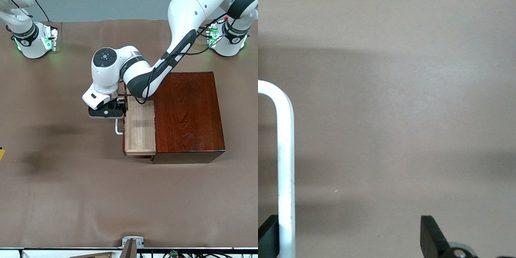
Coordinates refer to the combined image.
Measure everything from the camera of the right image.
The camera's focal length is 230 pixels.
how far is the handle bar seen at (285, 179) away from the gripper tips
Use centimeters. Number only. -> 6.7
